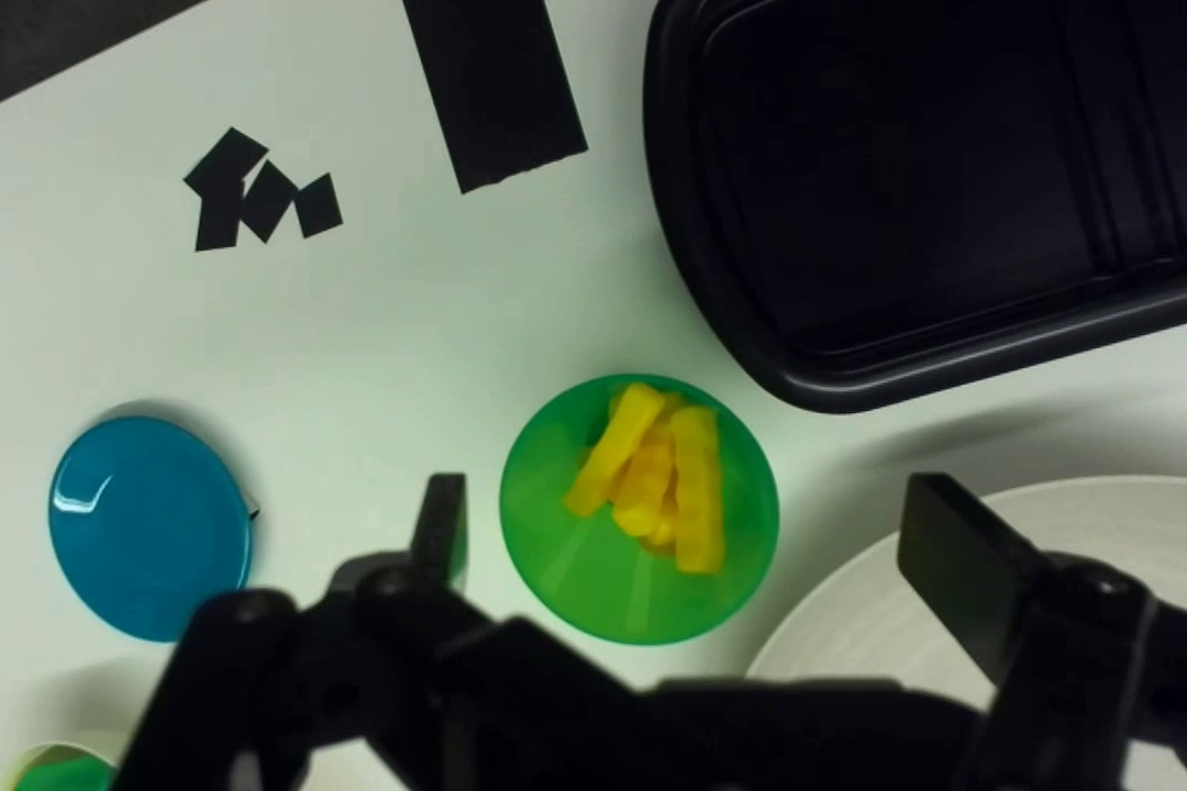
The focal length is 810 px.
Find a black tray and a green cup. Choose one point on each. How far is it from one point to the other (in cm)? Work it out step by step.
Black tray: at (918, 220), depth ≈ 26.8 cm
Green cup: at (559, 549), depth ≈ 25.0 cm
Difference across the image ≈ 16.0 cm
Depth difference = 26.8 − 25.0 = 1.8 cm
Total distance = √(difference across the image² + depth difference²) = √(16.0² + 1.8²) = 16.1 cm
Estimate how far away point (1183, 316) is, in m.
0.237
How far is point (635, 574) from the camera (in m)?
0.250
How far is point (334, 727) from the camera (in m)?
0.114
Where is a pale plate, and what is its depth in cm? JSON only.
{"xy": [1115, 527], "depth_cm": 25.3}
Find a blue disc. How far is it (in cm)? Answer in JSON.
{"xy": [146, 527], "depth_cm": 34.4}
